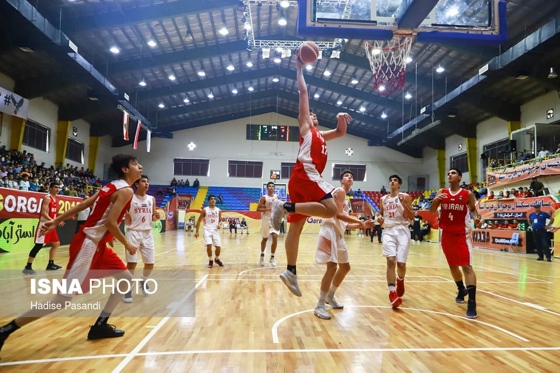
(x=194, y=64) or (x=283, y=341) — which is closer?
(x=283, y=341)

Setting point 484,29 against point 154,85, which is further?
point 154,85

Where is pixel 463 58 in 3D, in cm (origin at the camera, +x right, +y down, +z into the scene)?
(952, -666, 1864)

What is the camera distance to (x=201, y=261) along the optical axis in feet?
31.9

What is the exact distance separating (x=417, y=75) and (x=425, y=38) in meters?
16.3

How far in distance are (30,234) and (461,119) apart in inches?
1057

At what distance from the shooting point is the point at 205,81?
24.8m

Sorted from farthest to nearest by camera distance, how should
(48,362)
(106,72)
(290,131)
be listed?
(290,131)
(106,72)
(48,362)

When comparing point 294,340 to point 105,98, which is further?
point 105,98

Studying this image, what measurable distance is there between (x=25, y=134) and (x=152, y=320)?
2223cm

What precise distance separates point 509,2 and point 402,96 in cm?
1020

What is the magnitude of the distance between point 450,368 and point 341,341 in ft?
3.19

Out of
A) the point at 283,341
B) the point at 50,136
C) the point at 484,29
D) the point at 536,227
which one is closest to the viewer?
the point at 283,341

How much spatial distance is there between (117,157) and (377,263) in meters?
8.59

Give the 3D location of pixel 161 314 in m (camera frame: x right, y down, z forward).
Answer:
(-1.44, 1.56, 4.36)

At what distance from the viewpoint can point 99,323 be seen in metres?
3.41

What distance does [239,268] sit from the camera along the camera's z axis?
28.4ft

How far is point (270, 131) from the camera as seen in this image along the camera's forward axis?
29812 mm

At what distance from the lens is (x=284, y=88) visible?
29781 millimetres

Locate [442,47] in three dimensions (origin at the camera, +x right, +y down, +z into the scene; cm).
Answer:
(805, -687, 1777)

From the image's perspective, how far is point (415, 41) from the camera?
24.8 feet

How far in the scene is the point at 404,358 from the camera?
3.03 metres

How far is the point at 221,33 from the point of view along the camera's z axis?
61.8 ft
